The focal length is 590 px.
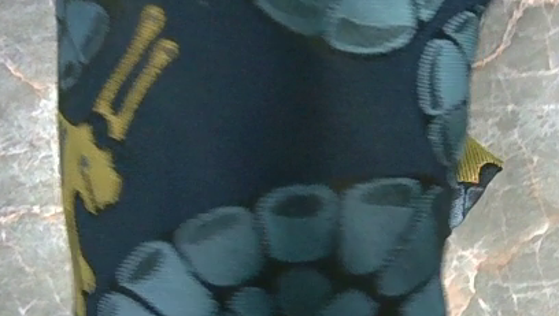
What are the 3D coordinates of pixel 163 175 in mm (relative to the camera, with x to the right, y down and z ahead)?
(-15, 2, 79)

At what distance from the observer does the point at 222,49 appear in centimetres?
7.8

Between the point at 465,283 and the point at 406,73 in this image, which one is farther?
the point at 465,283

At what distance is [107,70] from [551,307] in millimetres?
135

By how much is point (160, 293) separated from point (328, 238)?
0.078 ft

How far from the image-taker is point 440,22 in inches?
3.15

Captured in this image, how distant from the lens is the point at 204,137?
0.08 metres

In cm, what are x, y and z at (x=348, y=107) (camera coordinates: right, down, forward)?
(0.9, -0.7, 7.7)

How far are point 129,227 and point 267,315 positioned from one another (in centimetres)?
2.2

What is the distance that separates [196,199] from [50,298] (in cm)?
8.9

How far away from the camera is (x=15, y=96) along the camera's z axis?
144 millimetres

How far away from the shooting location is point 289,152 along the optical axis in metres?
0.08

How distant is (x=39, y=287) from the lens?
14.8 centimetres

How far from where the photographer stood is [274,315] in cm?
7.8

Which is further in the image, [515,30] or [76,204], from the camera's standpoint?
[515,30]

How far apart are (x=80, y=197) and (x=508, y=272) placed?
0.12 m

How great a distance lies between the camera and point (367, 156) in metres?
0.08

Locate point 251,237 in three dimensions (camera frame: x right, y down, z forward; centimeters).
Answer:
(-0.4, 1.0, 7.7)

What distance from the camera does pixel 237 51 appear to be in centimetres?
7.7

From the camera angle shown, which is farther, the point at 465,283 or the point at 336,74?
the point at 465,283
